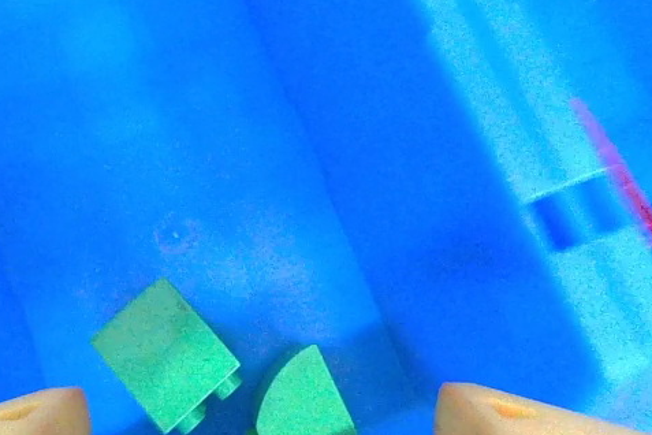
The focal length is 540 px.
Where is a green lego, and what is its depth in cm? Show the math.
Pixel: (159, 346)
Edge pixels: (124, 309), (203, 400)
Size in pixels = √((203 - 124)² + (400 - 309)²) = 121 px
Physical size ≈ 3.8 cm
Depth = focal length · physical size / size in pixels = 540 · 3.8 / 121 = 17.0 cm
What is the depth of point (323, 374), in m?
0.171
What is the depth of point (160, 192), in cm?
21.4
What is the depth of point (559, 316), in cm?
10.7
